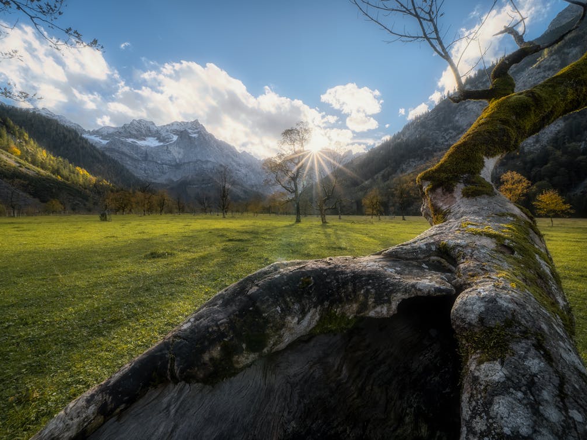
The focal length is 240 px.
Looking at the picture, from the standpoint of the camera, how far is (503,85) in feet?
20.8

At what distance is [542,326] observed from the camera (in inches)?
64.7

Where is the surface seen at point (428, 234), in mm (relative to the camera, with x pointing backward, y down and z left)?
(-3452, 216, -1941)

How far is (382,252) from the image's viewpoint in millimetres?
3097

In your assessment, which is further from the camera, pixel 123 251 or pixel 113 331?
pixel 123 251

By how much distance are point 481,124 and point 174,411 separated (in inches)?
278

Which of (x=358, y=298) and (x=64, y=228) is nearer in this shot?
(x=358, y=298)

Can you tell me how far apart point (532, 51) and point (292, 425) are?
9.05m

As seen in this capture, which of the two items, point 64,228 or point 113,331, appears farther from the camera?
point 64,228

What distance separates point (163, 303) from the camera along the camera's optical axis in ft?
26.1

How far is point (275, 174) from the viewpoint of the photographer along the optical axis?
39964 mm

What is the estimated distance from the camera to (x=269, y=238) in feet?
72.9

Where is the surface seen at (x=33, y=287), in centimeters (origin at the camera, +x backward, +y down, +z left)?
(-954, 253, 974)

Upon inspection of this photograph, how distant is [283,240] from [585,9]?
61.5ft

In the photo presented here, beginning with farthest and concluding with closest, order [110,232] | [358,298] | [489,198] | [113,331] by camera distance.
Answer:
[110,232] > [113,331] > [489,198] > [358,298]

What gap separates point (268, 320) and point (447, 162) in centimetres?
466

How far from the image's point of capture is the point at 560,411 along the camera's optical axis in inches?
49.1

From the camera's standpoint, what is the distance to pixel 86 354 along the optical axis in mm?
5380

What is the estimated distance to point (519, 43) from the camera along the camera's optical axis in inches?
237

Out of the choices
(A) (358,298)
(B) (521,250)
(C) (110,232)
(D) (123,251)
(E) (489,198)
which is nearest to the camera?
(A) (358,298)

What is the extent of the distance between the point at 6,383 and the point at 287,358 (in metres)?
5.61

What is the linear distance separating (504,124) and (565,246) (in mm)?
24152

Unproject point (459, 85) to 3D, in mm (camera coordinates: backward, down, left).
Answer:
(-5871, -3282, -4076)
